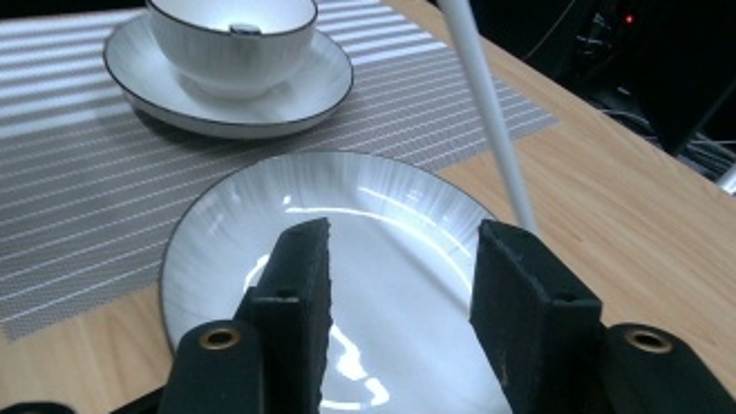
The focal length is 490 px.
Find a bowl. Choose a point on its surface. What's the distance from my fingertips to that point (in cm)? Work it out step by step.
Where the fingertips would meet: pixel (393, 267), depth: about 11.2 cm
Bowl: pixel (244, 57), depth: about 30.7 cm
Ahead = object depth - fingertip depth = 30.7 - 11.2 = 19.5 cm
Right of the fingertips: about -7.8 cm
Down from the fingertips: about -12.2 cm
Total distance = sqrt(ahead^2 + right^2 + down^2) = sqrt(19.5^2 + (-7.8)^2 + (-12.2)^2) = 24.3 cm
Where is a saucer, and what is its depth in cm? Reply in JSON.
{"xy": [298, 104], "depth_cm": 37.4}
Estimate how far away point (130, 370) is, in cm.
21.6
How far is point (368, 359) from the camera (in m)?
0.233
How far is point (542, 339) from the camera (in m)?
0.073
